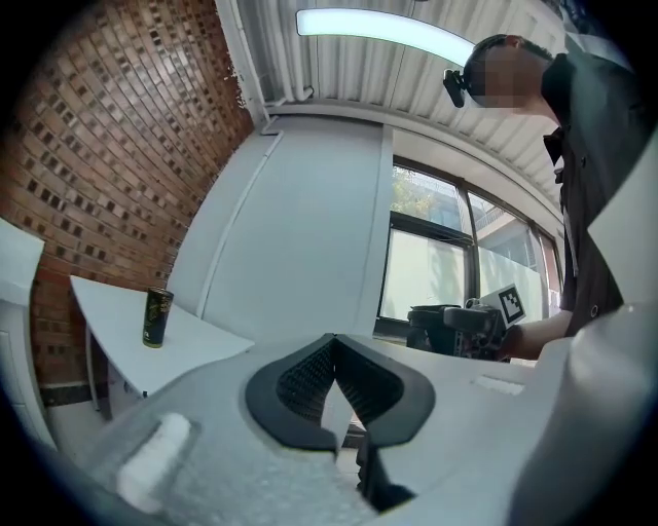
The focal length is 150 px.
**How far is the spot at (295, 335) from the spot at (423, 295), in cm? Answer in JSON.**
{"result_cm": 97.3}

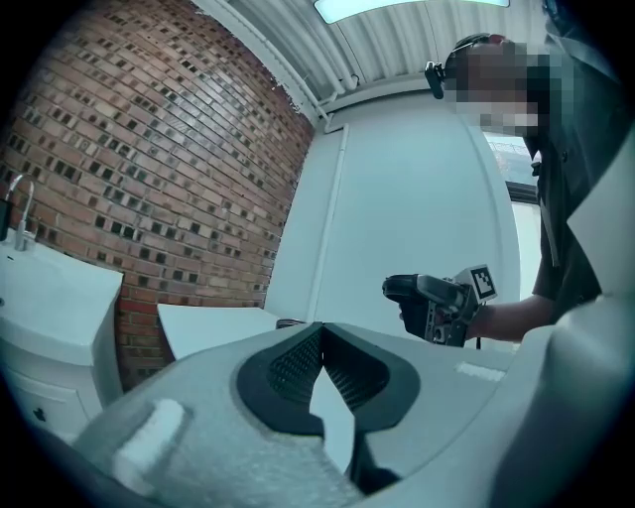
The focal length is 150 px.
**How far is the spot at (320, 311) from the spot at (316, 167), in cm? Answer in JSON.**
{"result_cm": 107.1}

